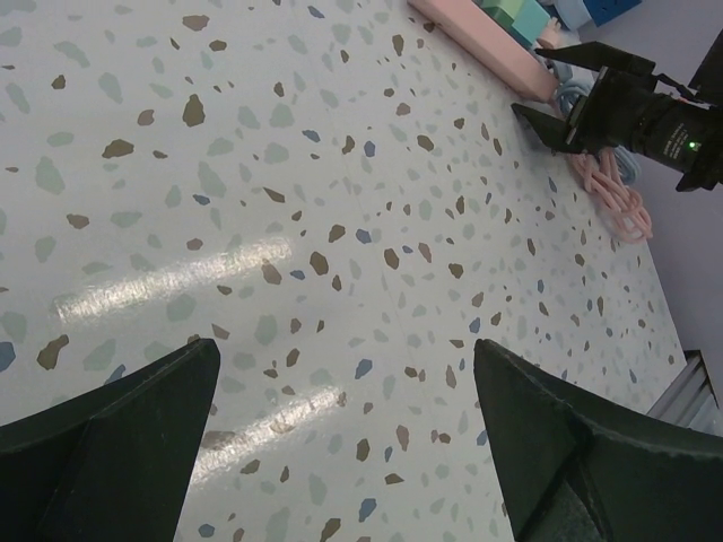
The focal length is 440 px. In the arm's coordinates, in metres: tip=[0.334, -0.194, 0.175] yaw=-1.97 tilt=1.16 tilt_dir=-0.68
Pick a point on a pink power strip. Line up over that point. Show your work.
Pink power strip: at (468, 25)
Spot straight below the gripper: (215, 363)
Error right in the picture ≈ 0.211 m
Error up in the picture ≈ 0.338 m
Picture right, in the arm's axes = (cos(yaw), sin(yaw)) = (cos(-1.97), sin(-1.97)) = (-0.389, -0.921)
Picture up, in the arm's axes = (-sin(yaw), cos(yaw)) = (0.921, -0.389)
Move = error right * picture right + error up * picture up = 0.211 * (-0.389, -0.921) + 0.338 * (0.921, -0.389) = (0.229, -0.326) m
Goal = tip + move = (0.334, -0.194) + (0.229, -0.326) = (0.563, -0.520) m
Length of the move = sqrt(0.229^2 + (-0.326)^2) = 0.398 m
Lined up already (within 0.02 m)? 0.398 >= 0.02, so no
